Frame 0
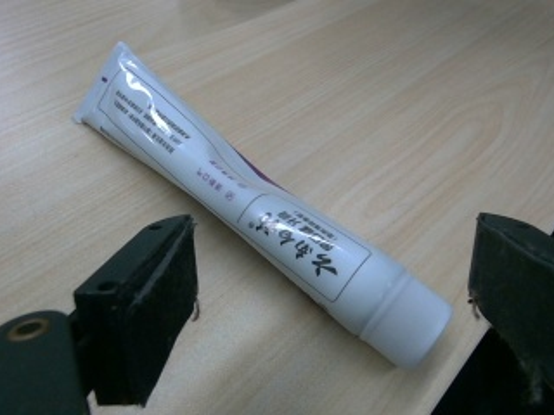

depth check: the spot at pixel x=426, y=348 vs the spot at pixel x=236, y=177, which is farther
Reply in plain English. Looking at the spot at pixel x=426, y=348 and the spot at pixel x=236, y=177, the one further back is the spot at pixel x=236, y=177.
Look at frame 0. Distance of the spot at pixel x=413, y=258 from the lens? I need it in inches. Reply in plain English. Along the camera's viewing axis, the spot at pixel x=413, y=258 is 6.1 inches out.
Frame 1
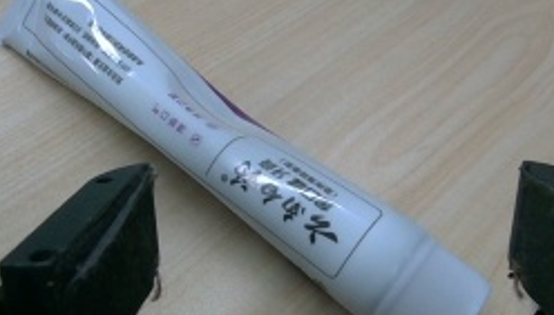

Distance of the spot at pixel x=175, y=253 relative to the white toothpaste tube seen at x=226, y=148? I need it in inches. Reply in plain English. A string stretched from the white toothpaste tube seen at x=226, y=148 to the spot at pixel x=175, y=253 would measure 1.4 inches.
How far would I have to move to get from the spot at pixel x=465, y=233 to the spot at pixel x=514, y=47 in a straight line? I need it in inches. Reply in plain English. The Euclidean distance from the spot at pixel x=465, y=233 to the spot at pixel x=514, y=47 measures 3.9 inches.
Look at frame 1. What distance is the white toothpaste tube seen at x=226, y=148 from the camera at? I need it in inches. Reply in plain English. The depth of the white toothpaste tube seen at x=226, y=148 is 5.3 inches.
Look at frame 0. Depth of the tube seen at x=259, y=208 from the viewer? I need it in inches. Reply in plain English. Along the camera's viewing axis, the tube seen at x=259, y=208 is 5.3 inches out.
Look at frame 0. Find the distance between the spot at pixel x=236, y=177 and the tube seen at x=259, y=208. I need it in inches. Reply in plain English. The distance from the spot at pixel x=236, y=177 to the tube seen at x=259, y=208 is 0.7 inches.
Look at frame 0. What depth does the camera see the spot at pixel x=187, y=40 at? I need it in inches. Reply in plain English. Relative to the camera, the spot at pixel x=187, y=40 sits at a depth of 9.8 inches.
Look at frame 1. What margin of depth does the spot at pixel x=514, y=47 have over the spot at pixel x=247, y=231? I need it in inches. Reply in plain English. The additional distance from the camera to the spot at pixel x=514, y=47, beyond the spot at pixel x=247, y=231, is 2.2 inches.
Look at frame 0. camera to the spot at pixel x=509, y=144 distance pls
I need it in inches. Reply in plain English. The image puts the spot at pixel x=509, y=144 at a depth of 7.8 inches.
